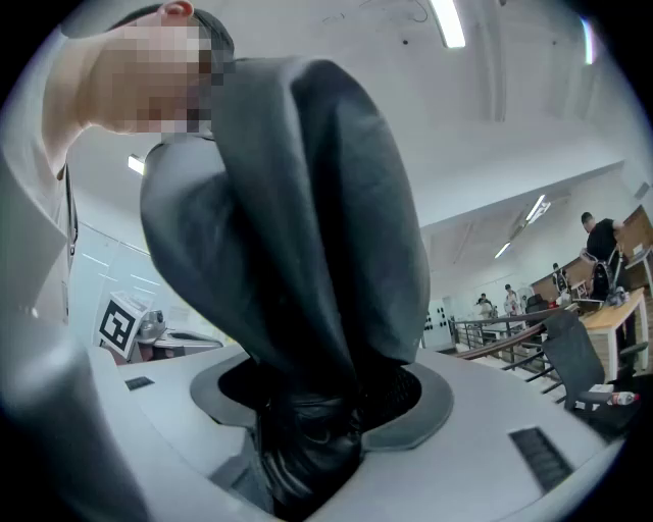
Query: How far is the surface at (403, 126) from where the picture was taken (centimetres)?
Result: Maybe 171cm.
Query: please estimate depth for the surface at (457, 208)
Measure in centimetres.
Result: It's about 120cm away.
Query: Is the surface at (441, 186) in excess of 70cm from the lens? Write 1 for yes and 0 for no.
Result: 1
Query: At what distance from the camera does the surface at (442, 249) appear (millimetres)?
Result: The surface at (442, 249) sits about 4656mm away.
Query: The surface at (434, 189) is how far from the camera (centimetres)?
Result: 141cm or so.
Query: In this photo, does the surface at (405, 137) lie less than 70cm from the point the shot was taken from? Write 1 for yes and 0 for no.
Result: 0
